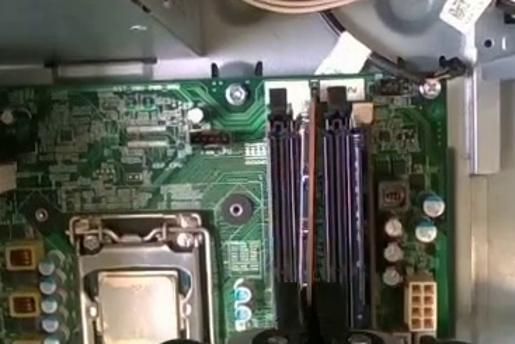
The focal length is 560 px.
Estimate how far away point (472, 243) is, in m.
0.226
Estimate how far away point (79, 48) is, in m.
0.179
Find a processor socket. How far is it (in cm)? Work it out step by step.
Position in the image: (146, 274)
Endpoints: (82, 295), (210, 280)
Span in the image = √((210 - 82)² + (295 - 280)²) = 129 px
Real span ≈ 4.9 cm
Depth = focal length · real span / span in the image = 560 · 4.9 / 129 = 21.3 cm
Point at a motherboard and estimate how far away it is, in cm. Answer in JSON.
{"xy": [21, 237], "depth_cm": 21.2}
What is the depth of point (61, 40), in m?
0.157
